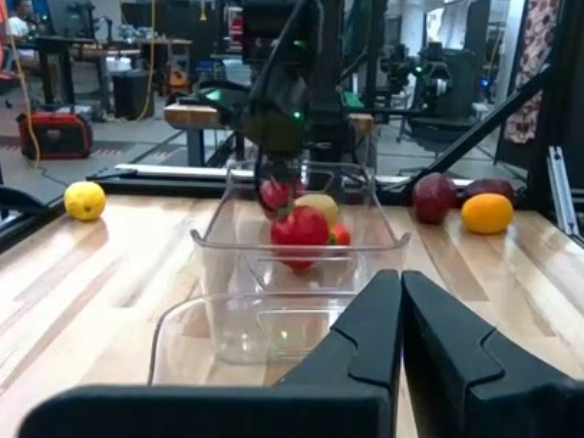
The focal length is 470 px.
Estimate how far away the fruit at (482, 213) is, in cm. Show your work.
Physical span ≈ 7.4 cm
Endpoints: (461, 213), (512, 213)
Apparent span = 512 - 461 = 51 px
Distance from the camera = focal length * physical span / apparent span = 470 * 7.4 / 51 = 68.2 cm
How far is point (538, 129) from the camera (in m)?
0.762
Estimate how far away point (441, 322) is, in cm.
7.7
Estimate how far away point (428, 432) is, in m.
0.080
